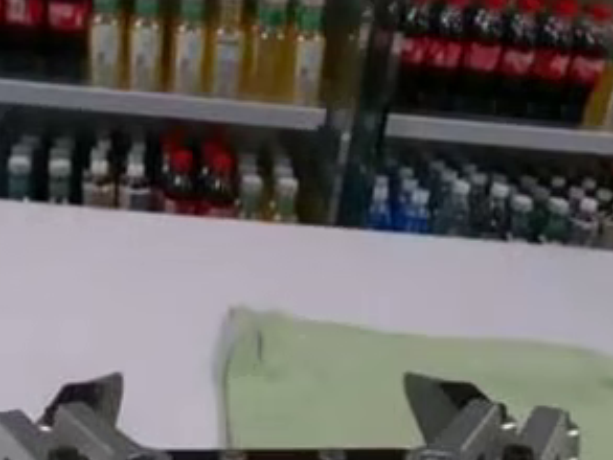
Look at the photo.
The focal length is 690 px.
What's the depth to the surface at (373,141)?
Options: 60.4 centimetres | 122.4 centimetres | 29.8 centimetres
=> 122.4 centimetres
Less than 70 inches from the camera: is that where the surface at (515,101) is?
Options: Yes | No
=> Yes
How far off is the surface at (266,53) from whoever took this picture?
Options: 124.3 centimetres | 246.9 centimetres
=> 124.3 centimetres
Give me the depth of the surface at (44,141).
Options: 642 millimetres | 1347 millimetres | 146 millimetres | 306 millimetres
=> 1347 millimetres
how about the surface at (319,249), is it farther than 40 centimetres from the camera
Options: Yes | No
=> Yes
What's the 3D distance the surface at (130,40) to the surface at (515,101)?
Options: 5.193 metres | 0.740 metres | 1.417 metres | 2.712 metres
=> 0.740 metres
